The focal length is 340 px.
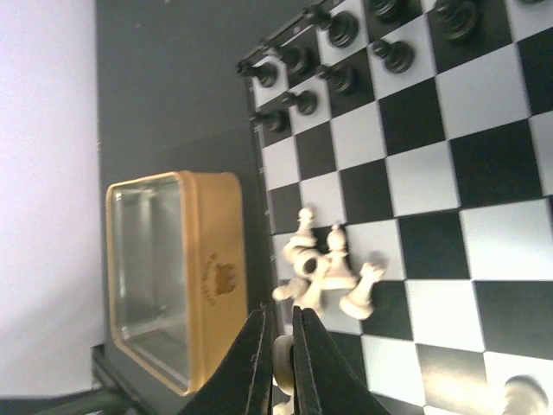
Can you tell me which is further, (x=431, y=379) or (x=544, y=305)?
(x=431, y=379)

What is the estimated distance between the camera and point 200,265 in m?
0.266

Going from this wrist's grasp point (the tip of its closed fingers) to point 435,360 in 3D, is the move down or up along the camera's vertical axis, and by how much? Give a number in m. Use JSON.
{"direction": "down", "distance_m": 0.040}

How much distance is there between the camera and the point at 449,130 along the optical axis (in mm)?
155

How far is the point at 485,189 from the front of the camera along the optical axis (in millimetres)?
145

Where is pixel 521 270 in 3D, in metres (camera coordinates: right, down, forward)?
(0.102, 0.025, 0.137)

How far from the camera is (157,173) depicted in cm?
42.1

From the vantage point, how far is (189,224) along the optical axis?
26.0 cm

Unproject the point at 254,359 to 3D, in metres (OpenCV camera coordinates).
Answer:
(-0.004, 0.029, 0.066)

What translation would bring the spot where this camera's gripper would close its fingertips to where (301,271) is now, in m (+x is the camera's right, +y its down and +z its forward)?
(0.015, 0.005, 0.111)

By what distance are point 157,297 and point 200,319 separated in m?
0.184

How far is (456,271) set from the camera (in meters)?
0.155

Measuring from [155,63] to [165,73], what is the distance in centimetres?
3.1

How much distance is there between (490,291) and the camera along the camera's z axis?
0.145 meters

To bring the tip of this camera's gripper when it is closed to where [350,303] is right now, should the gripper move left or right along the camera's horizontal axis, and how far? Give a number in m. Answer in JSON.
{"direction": "right", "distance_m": 0.039}

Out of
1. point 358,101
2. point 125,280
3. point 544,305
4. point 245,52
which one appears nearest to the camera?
point 544,305

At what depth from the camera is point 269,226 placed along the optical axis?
0.249 metres

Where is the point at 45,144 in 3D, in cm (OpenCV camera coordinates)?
(-41.4, -11.6, 60.8)

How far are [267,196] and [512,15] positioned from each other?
0.167 meters

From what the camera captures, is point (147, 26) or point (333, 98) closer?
point (333, 98)

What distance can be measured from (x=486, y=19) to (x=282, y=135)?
12.9 centimetres

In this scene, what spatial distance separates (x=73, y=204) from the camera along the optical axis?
64.0cm

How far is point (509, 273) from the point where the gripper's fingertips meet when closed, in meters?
0.106

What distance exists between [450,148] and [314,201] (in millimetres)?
85

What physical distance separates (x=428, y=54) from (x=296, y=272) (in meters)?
0.148

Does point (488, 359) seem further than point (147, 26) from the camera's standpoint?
No

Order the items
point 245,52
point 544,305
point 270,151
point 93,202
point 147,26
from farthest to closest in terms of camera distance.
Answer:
point 93,202 → point 147,26 → point 245,52 → point 270,151 → point 544,305
